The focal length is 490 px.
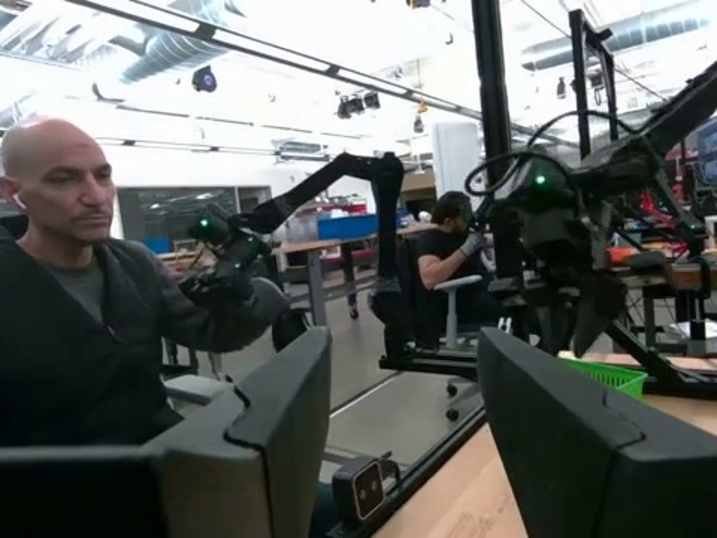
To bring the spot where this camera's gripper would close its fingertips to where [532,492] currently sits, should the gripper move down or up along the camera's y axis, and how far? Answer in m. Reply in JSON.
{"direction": "down", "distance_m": 0.020}

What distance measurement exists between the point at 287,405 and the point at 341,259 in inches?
198.43

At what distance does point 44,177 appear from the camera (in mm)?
720

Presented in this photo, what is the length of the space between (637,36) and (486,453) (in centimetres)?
507.5

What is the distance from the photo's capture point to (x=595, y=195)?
1.706 feet

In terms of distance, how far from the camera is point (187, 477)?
3.9cm

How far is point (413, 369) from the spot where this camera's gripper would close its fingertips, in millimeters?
850

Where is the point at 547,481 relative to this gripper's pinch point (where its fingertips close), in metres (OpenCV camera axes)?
(0.018, 0.016, -0.034)

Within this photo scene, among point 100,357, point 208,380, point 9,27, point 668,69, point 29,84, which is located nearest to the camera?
point 100,357

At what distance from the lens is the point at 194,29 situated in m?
2.877

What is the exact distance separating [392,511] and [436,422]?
2.295m

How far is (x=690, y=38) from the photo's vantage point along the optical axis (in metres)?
4.250

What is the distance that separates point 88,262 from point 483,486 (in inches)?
28.95

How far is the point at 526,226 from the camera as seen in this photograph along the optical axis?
0.533 metres

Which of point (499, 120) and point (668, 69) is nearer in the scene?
point (499, 120)

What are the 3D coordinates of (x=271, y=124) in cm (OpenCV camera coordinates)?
(-92.3, -152.5, 513.4)

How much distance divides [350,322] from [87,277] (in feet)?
14.577

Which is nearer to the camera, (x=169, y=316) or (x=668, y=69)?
(x=169, y=316)

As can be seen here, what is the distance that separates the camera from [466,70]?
16.098 ft

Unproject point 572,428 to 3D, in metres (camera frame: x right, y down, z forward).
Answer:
(0.030, 0.022, 0.068)

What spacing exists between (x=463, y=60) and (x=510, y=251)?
15.338 feet

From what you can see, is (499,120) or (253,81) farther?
(253,81)

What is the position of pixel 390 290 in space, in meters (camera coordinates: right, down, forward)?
(0.062, 0.041, 0.934)

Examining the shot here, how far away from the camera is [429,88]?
15.973ft

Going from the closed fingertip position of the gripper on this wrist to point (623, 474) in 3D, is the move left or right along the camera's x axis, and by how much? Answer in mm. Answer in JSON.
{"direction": "right", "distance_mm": 20}

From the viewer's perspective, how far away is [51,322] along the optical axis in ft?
2.616

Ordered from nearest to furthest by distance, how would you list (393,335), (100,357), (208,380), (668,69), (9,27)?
(100,357) < (393,335) < (208,380) < (9,27) < (668,69)
